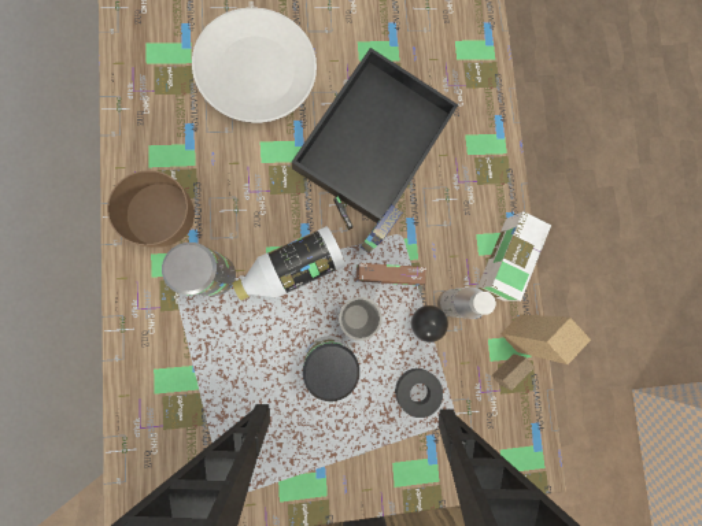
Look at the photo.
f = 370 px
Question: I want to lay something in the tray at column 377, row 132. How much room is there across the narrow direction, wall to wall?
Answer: Approx. 16.2 cm

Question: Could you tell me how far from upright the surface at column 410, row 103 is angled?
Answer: Approx. 90°

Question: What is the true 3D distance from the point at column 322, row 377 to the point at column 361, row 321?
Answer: Approx. 13.8 cm

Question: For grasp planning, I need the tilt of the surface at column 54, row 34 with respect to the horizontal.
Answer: Approx. 90°

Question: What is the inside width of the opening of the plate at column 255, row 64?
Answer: Approx. 19.0 cm

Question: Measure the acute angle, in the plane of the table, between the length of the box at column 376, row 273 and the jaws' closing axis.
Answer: Approx. 2°

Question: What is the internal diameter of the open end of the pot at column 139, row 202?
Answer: Approx. 10.7 cm

